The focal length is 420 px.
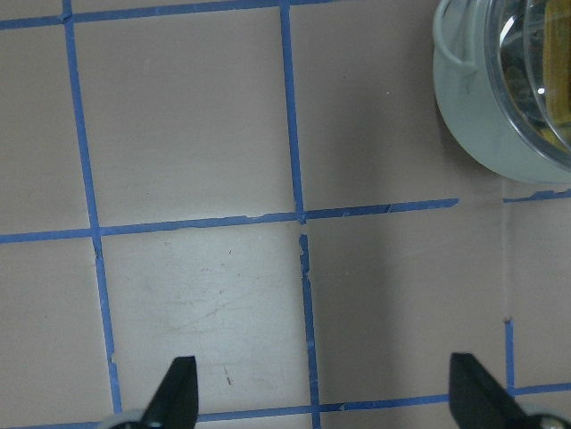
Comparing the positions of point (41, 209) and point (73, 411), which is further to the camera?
point (73, 411)

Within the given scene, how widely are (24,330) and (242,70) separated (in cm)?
40.3

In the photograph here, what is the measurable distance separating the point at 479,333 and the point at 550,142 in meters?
0.254

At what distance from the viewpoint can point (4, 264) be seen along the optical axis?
0.490 m

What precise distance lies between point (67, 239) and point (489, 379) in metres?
0.487

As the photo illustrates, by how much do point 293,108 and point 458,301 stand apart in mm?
301

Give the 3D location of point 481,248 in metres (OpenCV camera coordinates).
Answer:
(0.223, 0.040, 0.493)

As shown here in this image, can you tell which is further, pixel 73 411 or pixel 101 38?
pixel 73 411

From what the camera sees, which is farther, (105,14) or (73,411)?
(73,411)

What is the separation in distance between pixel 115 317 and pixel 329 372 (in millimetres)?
267

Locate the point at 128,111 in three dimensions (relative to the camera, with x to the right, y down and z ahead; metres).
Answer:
(-0.184, -0.115, 0.468)

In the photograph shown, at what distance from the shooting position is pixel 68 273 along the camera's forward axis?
492 millimetres

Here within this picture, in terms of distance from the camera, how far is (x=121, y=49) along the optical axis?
459mm

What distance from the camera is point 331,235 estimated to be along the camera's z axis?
19.28 inches

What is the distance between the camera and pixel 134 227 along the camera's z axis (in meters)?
0.486

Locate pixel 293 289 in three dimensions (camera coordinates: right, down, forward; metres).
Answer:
(0.001, 0.090, 0.497)

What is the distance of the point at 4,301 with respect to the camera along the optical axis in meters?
0.495

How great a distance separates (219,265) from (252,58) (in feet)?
0.783

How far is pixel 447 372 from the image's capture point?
51.2cm

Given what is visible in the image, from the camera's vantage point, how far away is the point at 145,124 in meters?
0.470

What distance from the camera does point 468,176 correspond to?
483 mm
